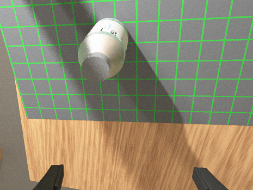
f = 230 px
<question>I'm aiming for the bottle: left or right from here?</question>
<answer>left</answer>
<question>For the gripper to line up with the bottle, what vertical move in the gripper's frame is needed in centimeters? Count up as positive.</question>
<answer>+6.6</answer>
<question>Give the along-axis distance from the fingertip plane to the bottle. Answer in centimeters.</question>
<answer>11.1</answer>
